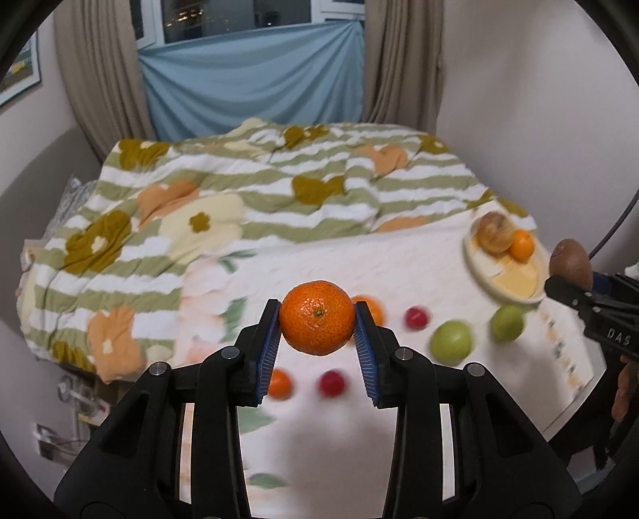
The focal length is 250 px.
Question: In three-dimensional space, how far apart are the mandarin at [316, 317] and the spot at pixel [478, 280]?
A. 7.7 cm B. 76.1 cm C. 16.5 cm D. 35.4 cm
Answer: D

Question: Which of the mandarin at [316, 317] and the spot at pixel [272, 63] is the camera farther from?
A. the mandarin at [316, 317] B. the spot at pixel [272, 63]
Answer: B

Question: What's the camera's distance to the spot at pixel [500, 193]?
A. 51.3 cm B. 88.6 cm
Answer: B

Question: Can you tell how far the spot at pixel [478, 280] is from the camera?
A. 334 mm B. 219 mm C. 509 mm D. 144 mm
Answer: A

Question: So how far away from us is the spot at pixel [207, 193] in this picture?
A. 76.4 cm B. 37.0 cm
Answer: A

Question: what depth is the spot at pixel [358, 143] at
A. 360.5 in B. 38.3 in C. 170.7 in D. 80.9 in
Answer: B

